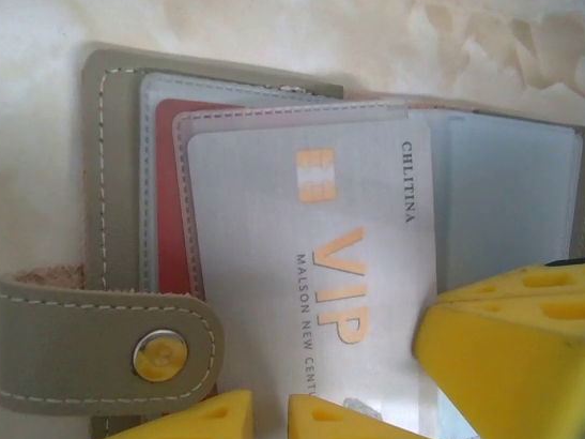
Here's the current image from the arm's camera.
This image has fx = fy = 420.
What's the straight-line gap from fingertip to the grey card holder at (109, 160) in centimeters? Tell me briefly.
Close to 6.5 centimeters.
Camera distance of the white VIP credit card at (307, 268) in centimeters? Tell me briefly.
Close to 9.5 centimeters.
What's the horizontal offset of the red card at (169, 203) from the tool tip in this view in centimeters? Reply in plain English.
2.1 centimeters left to line up with the red card at (169, 203).
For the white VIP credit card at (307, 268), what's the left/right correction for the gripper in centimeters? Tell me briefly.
From here, 0.8 centimeters right.
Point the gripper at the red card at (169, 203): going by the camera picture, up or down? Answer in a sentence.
The answer is up.
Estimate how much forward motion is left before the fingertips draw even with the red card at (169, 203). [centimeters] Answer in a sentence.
That'd be 1.5 centimeters.
